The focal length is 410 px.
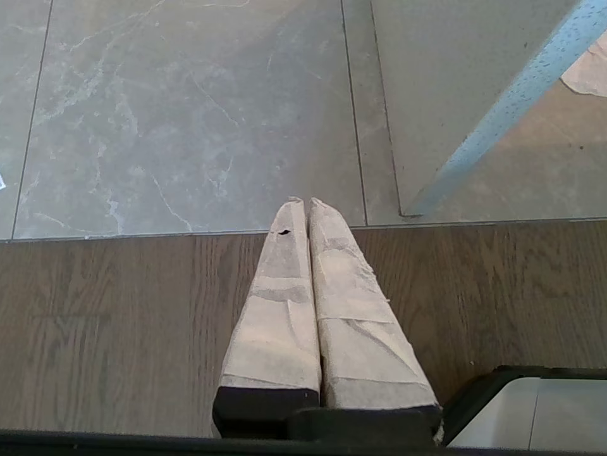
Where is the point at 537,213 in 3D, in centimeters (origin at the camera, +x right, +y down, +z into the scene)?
(40.8, -2.4, 75.7)

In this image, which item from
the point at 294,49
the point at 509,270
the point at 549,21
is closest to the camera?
the point at 549,21

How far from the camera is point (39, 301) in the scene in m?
0.645

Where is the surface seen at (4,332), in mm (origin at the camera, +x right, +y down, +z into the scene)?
(-491, 171, 626)

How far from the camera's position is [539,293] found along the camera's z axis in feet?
2.341

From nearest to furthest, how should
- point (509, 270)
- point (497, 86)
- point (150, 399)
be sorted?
point (497, 86), point (150, 399), point (509, 270)

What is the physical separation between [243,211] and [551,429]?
51.5cm

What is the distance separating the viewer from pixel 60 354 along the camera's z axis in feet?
2.037

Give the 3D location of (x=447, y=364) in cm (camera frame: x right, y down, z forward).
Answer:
(22.6, 21.6, 66.7)

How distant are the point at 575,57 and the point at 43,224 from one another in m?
0.768

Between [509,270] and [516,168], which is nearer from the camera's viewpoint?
[509,270]

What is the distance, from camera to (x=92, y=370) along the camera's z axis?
2.022 ft

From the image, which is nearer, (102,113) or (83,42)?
(102,113)

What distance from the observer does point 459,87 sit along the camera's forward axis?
496 millimetres

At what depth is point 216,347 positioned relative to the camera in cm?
64.4

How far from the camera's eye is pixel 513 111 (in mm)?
433

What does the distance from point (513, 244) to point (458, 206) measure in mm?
110

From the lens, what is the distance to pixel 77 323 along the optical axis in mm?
638

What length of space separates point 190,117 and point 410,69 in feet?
1.318

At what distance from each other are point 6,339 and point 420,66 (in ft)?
2.538

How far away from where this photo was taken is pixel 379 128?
0.793 metres

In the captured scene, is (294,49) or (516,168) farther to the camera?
(294,49)

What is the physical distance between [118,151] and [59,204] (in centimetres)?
14.2
